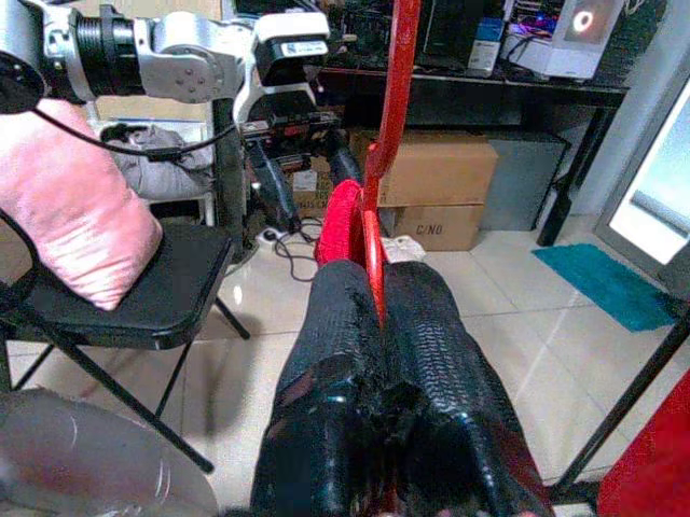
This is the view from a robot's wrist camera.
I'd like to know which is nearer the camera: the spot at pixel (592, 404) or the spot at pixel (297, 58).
The spot at pixel (297, 58).
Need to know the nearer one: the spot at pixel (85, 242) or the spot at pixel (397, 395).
The spot at pixel (397, 395).
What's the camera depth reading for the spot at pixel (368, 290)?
7.4 cm.
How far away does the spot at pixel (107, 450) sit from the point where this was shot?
37.1 cm.
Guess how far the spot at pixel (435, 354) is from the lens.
6.6 cm.
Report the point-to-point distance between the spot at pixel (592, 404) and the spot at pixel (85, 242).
115.9 cm.
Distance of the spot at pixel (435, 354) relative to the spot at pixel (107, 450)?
40.7 cm.
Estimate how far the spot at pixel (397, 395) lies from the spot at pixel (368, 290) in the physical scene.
1.8 cm.
